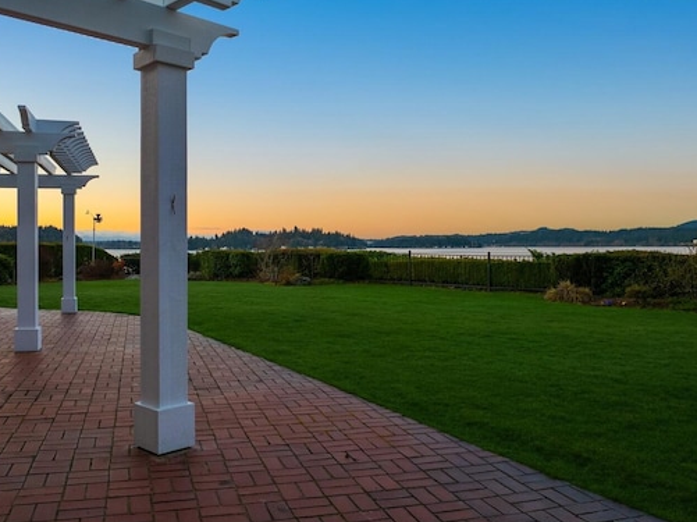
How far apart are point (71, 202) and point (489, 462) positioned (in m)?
10.8

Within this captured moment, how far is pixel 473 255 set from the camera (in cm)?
1851

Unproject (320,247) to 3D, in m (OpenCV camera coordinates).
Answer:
(-1.11, -0.55, 22.70)

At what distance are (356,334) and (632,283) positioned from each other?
8182mm

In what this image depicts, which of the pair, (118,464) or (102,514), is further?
(118,464)

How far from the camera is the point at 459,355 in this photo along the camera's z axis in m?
7.44

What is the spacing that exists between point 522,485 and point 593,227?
16607 millimetres

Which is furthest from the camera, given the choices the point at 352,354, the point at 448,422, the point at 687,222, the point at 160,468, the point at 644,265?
the point at 687,222

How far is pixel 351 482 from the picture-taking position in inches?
138

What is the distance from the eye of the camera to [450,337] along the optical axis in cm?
884

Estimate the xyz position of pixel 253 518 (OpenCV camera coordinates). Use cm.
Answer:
(-49, 131, 298)

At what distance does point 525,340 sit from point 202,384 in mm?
4882

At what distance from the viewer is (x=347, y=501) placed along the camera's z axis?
323cm

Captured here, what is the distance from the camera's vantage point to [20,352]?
7598mm

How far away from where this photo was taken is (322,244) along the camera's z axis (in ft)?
76.9

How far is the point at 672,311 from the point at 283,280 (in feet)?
39.2

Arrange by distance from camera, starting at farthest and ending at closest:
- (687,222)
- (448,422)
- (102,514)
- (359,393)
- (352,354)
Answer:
(687,222) → (352,354) → (359,393) → (448,422) → (102,514)

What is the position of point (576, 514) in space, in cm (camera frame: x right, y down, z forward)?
(119, 132, 316)

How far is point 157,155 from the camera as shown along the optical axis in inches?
149

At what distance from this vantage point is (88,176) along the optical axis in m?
11.8

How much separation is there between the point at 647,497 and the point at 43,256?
22.9 m

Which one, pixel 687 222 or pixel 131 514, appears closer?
pixel 131 514

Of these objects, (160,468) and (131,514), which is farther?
(160,468)
